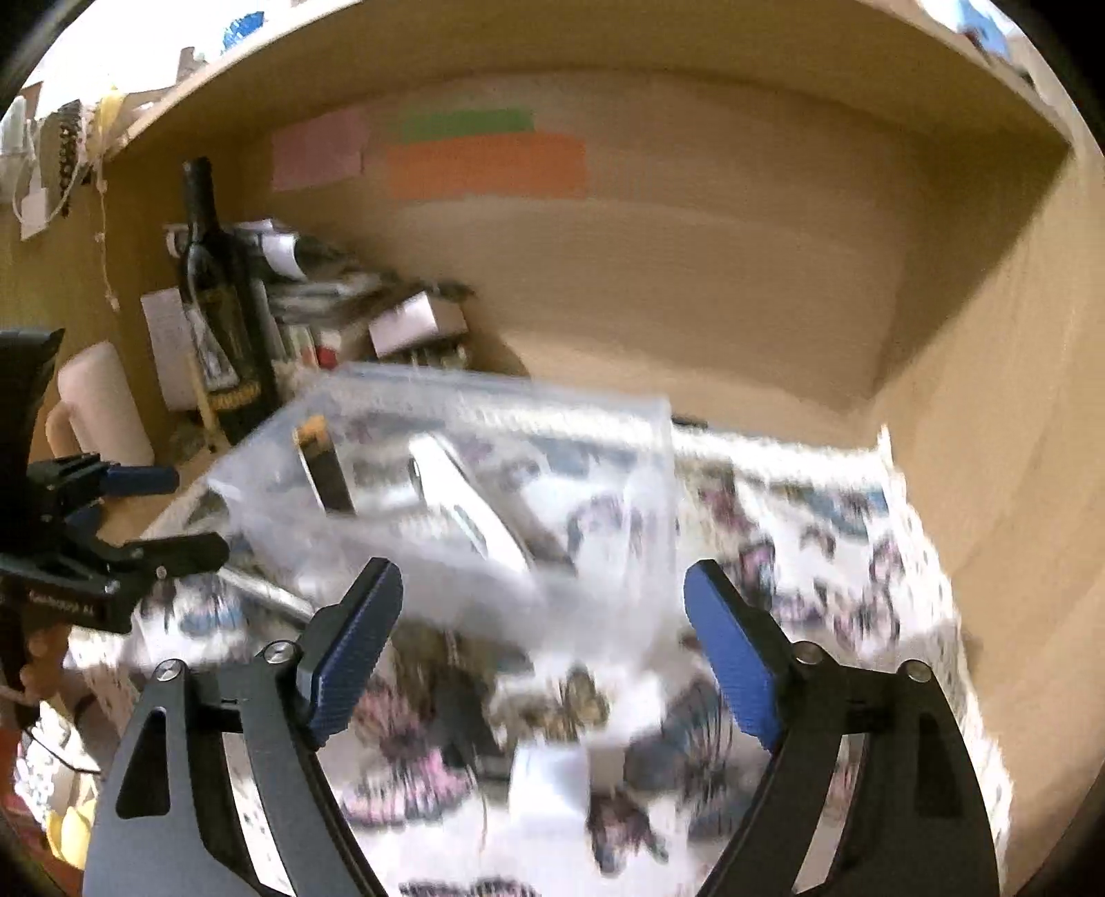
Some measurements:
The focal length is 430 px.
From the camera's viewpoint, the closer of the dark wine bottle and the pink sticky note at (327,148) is the dark wine bottle.
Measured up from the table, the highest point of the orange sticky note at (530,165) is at 24.1 centimeters.
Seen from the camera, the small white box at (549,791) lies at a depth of 11.7 centimeters.
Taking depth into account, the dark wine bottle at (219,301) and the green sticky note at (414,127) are 24.5 centimeters apart.
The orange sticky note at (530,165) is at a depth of 31.7 centimeters.
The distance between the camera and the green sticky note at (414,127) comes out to 31.1 centimeters.
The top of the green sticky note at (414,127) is 27.8 centimeters above the table.
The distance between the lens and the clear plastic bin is 31.7 centimeters.
